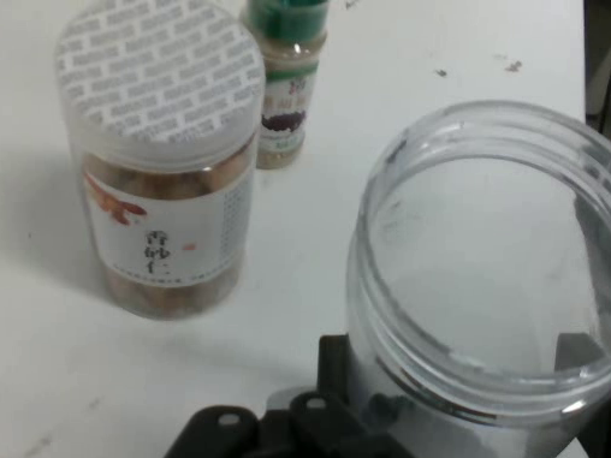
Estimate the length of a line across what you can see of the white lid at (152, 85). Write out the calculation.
Real size ≈ 6.0 cm
Opposite edges: (59, 85), (262, 85)
Size in the image = 262 − 59 = 203 px
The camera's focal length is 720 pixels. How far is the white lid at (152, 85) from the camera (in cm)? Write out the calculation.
Distance from the camera = focal length × real size ÷ size in the image = 720 × 6.0 ÷ 203 = 21.3 cm
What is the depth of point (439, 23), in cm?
43.8
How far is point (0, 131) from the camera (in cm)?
34.6
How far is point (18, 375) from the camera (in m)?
0.292
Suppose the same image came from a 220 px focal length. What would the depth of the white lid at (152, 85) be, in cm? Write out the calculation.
Distance from the camera = focal length × real size ÷ size in the image = 220 × 6.0 ÷ 203 = 6.5 cm
